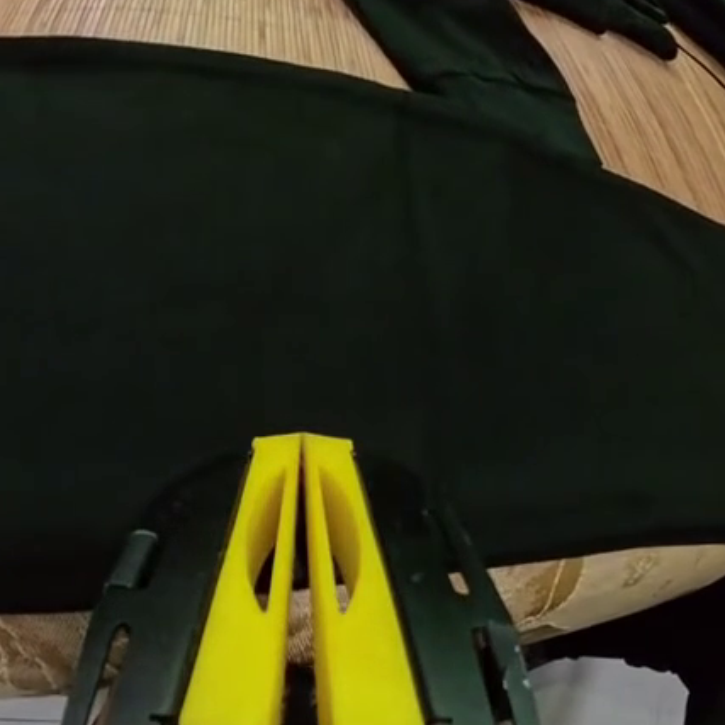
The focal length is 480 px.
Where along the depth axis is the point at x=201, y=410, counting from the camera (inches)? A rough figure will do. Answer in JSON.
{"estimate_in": 7}
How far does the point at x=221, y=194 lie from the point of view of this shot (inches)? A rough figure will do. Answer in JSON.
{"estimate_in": 9}
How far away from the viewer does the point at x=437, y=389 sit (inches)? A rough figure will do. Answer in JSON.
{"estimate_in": 9}
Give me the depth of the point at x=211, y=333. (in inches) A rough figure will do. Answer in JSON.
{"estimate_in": 8}
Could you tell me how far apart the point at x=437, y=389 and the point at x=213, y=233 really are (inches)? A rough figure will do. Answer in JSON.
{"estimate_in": 5}
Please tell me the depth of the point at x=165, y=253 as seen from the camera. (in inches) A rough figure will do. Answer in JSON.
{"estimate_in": 8}
